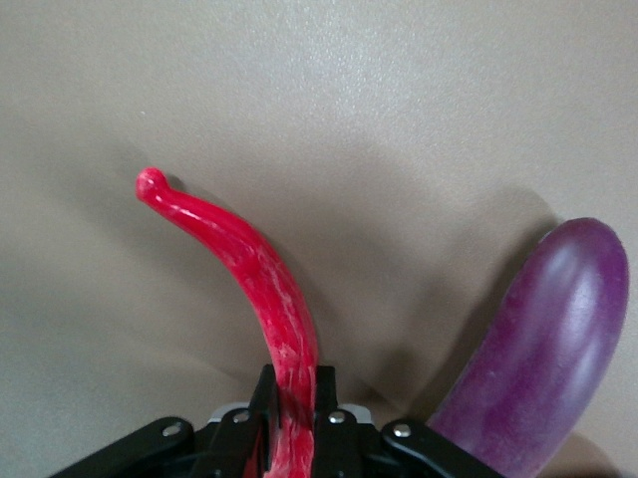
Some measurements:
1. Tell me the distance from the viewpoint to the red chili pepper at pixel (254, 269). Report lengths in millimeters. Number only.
137
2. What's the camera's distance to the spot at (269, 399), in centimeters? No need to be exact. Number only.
13
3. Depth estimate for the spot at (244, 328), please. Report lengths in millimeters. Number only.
158
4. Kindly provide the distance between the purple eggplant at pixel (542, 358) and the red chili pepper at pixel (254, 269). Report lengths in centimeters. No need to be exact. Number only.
10
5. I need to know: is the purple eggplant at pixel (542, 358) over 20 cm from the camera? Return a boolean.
False
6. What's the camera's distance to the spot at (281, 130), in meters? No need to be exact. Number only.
0.14
